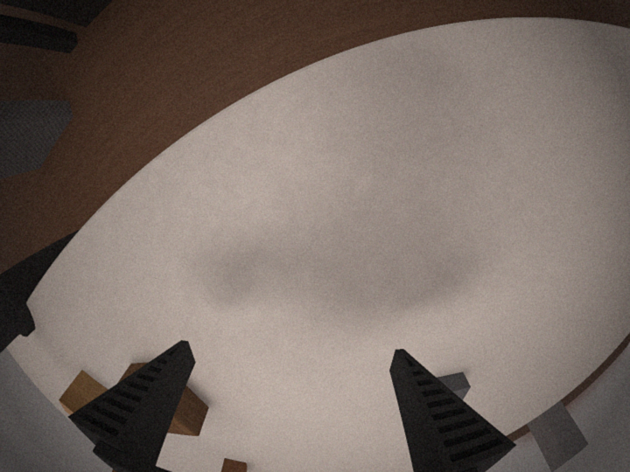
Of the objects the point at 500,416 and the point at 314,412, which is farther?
the point at 500,416

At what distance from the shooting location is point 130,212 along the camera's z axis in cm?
11.3

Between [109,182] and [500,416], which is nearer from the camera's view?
[500,416]

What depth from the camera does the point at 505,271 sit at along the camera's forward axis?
12.2 cm

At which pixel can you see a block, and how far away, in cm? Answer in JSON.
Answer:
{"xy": [82, 391], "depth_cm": 15.9}

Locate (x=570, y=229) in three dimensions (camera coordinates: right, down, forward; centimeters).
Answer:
(17.9, -0.5, 11.2)

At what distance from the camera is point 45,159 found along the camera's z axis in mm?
828

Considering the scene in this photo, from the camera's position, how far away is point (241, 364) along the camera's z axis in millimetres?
148

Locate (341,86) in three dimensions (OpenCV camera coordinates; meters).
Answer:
(0.011, -0.063, 0.093)

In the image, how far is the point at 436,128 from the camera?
0.320 feet

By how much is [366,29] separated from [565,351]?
1.044 metres

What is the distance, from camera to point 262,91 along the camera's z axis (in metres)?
0.094

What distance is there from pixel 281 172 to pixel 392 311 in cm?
9.3

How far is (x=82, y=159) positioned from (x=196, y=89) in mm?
750

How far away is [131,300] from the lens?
0.134 m

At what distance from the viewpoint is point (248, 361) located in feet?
0.481

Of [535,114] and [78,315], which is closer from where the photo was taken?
[535,114]

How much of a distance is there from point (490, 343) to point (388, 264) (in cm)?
11.5
